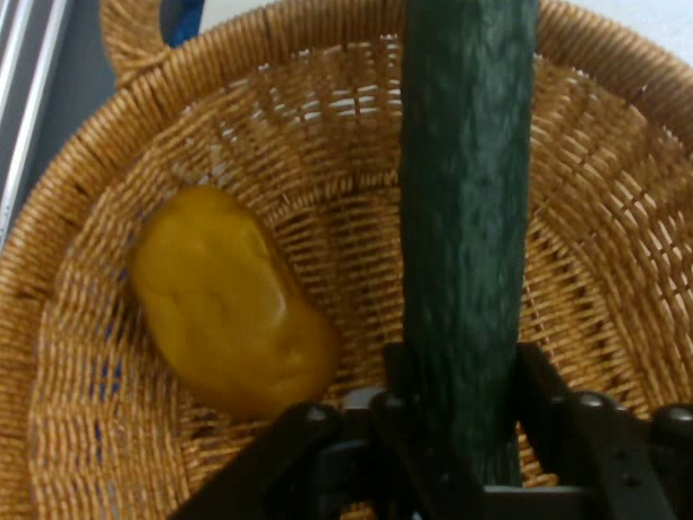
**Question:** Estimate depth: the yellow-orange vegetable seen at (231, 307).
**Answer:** 243 millimetres

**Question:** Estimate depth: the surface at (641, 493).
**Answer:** 100 millimetres

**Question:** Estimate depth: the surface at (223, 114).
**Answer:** 262 millimetres

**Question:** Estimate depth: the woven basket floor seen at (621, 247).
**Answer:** 254 millimetres

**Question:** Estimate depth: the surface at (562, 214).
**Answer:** 267 millimetres

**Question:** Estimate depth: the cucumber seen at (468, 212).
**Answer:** 147 millimetres

